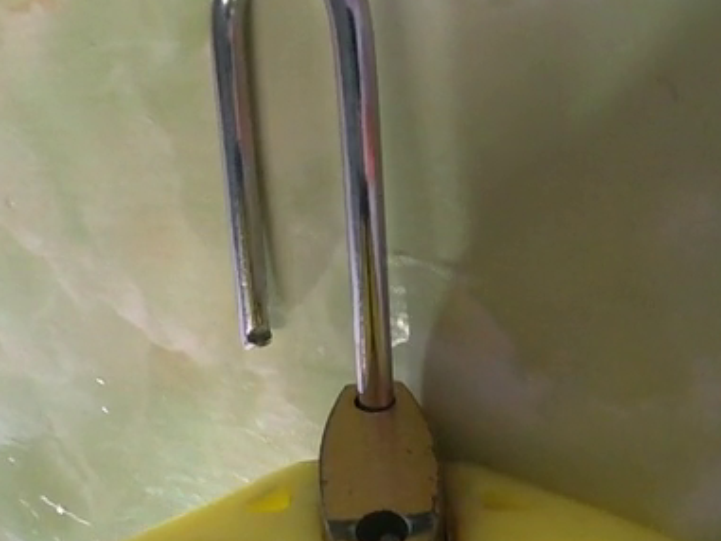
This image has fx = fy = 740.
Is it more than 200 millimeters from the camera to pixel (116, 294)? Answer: no
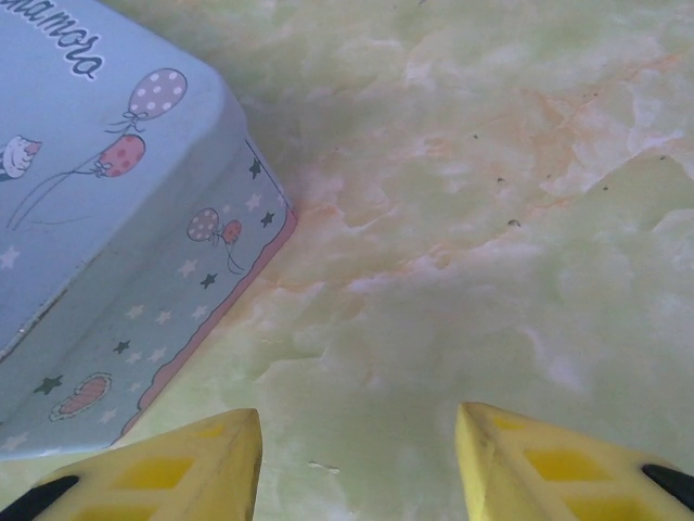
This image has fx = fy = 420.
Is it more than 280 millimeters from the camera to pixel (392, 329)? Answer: no
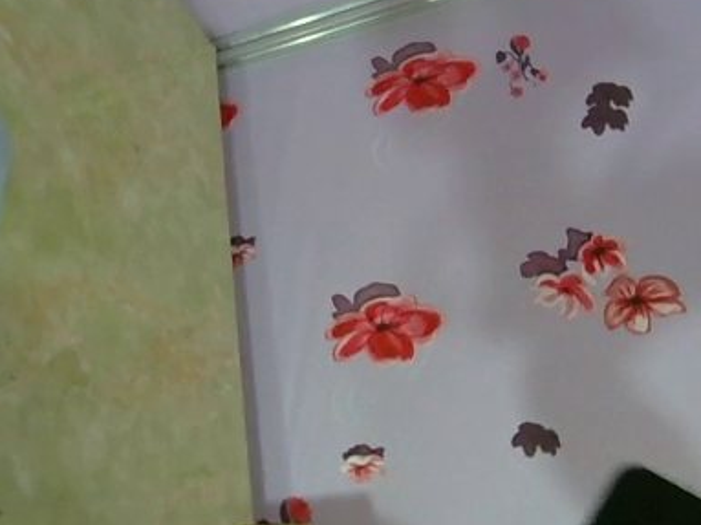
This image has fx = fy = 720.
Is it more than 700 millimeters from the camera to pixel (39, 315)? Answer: no
